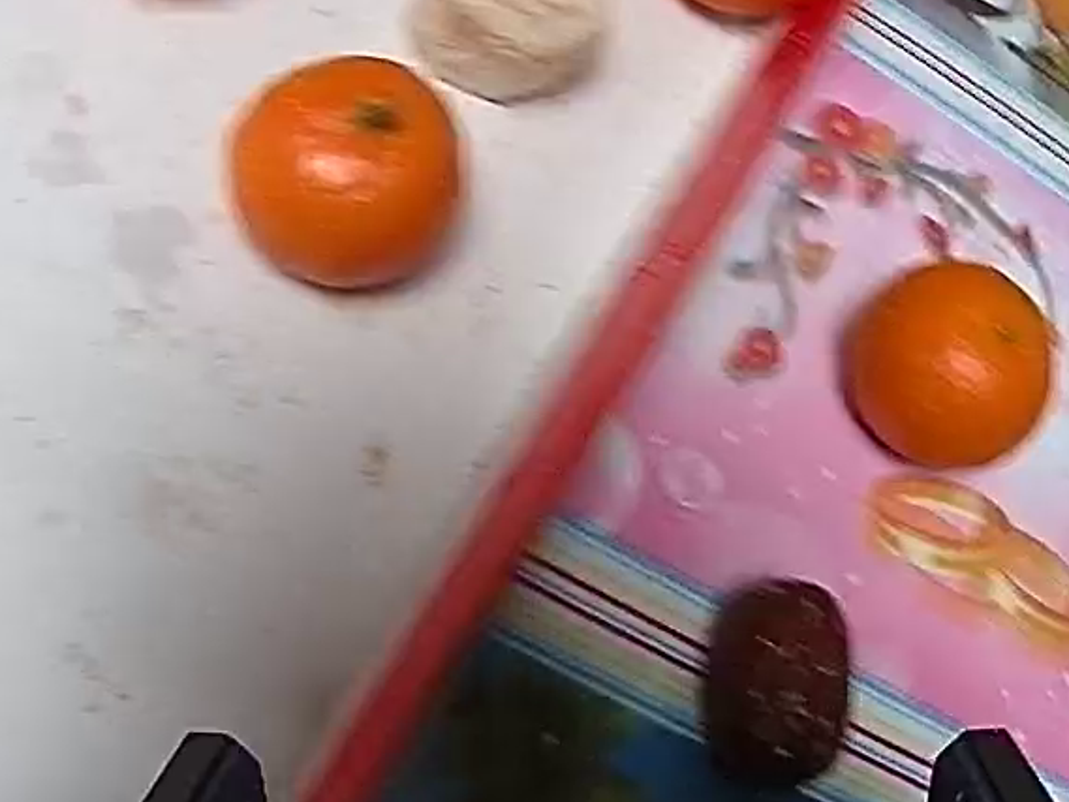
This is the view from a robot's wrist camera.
### Which side of the image, left or right, is farther from the orange at 344,158?
right

### Suppose the image is mirrored so that its left and right trade places. Is the orange at 344,158 then on the right or left side?
right

